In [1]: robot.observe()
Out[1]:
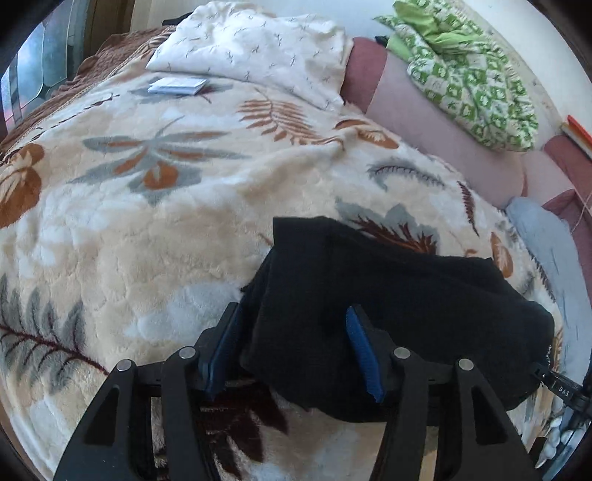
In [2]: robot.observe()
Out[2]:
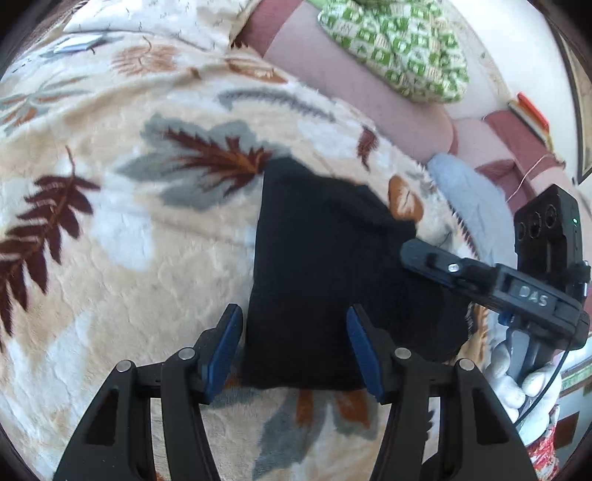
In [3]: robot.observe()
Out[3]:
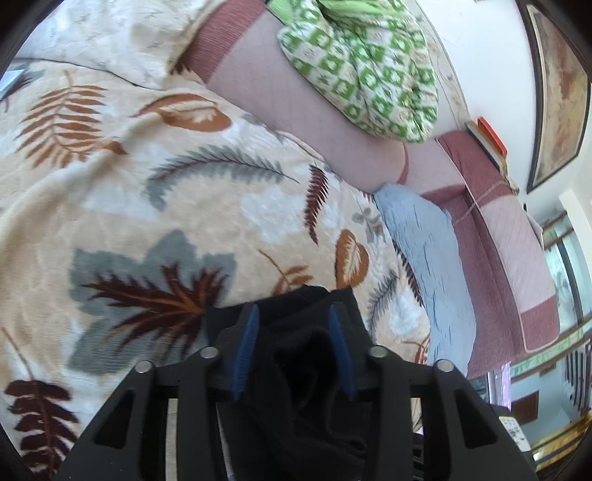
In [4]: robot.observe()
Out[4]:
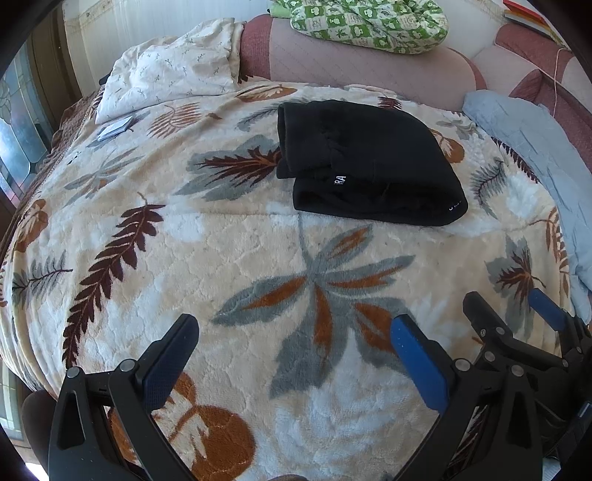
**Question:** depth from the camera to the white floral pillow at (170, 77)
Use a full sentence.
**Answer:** The picture puts the white floral pillow at (170, 77) at a depth of 34.8 centimetres.

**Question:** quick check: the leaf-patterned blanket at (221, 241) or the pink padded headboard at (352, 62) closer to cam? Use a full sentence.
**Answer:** Between the leaf-patterned blanket at (221, 241) and the pink padded headboard at (352, 62), the lens is nearest to the leaf-patterned blanket.

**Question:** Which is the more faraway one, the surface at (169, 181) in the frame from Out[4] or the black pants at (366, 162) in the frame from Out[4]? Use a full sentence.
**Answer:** Seen from the camera, of the surface at (169, 181) in the frame from Out[4] and the black pants at (366, 162) in the frame from Out[4] the further one is the surface at (169, 181) in the frame from Out[4].

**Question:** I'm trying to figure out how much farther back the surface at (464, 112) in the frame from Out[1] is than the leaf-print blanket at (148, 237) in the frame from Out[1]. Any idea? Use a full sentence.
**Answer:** With the leaf-print blanket at (148, 237) in the frame from Out[1] set to zero depth, the surface at (464, 112) in the frame from Out[1] sits at 24.3 centimetres.

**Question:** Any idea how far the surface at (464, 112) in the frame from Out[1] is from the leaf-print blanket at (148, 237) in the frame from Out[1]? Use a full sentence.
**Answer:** The Euclidean distance from the surface at (464, 112) in the frame from Out[1] to the leaf-print blanket at (148, 237) in the frame from Out[1] measures 63.1 centimetres.

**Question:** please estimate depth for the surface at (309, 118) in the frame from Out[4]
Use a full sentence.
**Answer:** The surface at (309, 118) in the frame from Out[4] appears at a camera distance of 20.6 centimetres.

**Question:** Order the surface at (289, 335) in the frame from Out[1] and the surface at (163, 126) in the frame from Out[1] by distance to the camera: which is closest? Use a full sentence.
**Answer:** Comparing the surface at (289, 335) in the frame from Out[1] with the surface at (163, 126) in the frame from Out[1], the nearer to the camera is the surface at (289, 335) in the frame from Out[1].

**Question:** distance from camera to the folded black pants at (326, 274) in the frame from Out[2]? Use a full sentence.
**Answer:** Relative to the camera, the folded black pants at (326, 274) in the frame from Out[2] sits at a depth of 15.6 centimetres.

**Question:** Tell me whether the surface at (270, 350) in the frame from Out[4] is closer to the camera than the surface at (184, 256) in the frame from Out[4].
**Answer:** Yes.

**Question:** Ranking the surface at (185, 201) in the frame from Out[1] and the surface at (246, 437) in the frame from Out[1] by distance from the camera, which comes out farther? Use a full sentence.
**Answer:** Depth comparison of the surface at (185, 201) in the frame from Out[1] and the surface at (246, 437) in the frame from Out[1]: the farther is the surface at (185, 201) in the frame from Out[1].

